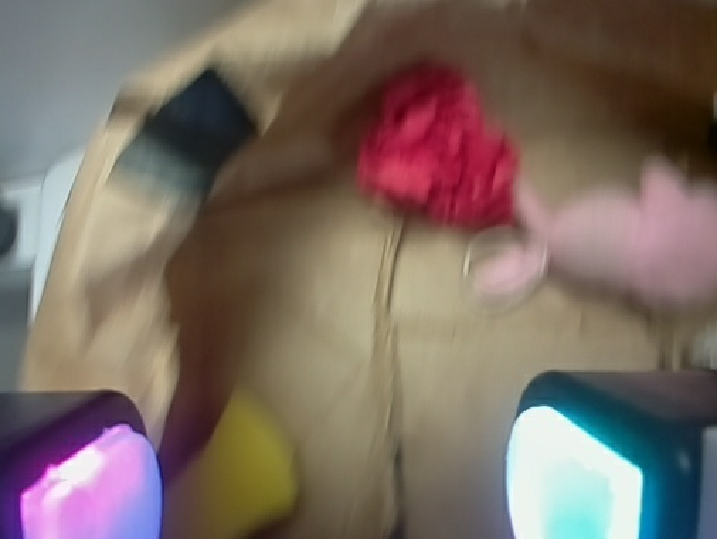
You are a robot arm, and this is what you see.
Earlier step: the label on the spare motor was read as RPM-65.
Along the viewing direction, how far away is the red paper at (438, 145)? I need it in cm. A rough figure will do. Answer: It's 18 centimetres away.
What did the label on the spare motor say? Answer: RPM-65
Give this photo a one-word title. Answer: Clutter
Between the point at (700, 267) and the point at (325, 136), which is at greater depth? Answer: The point at (325, 136) lies farther out.
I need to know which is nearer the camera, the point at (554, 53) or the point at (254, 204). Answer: Should be the point at (554, 53).
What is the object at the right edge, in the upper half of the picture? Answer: a pink soft toy
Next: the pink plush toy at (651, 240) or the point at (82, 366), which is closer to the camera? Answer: The point at (82, 366) is closest.
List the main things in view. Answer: red crumpled wad, pink toy, yellow object, dark block, brown paper or cardboard, two glowing gripper tips
